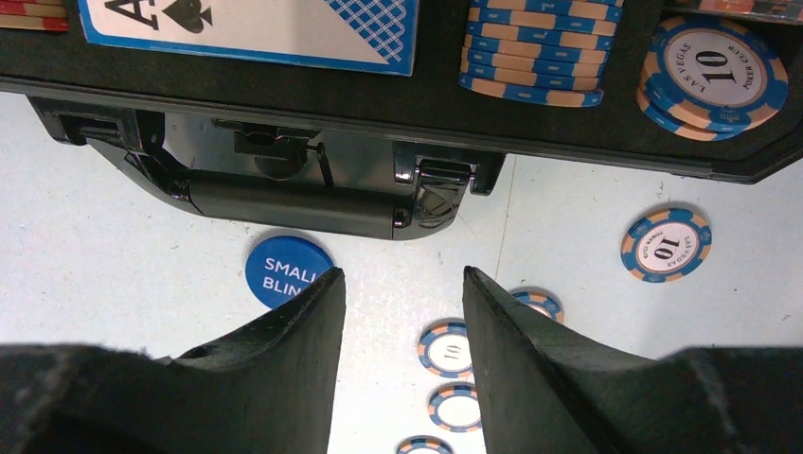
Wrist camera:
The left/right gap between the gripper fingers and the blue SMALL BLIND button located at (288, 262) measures 6.0cm to the left.
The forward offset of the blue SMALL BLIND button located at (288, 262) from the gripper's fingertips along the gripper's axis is 3.9cm.
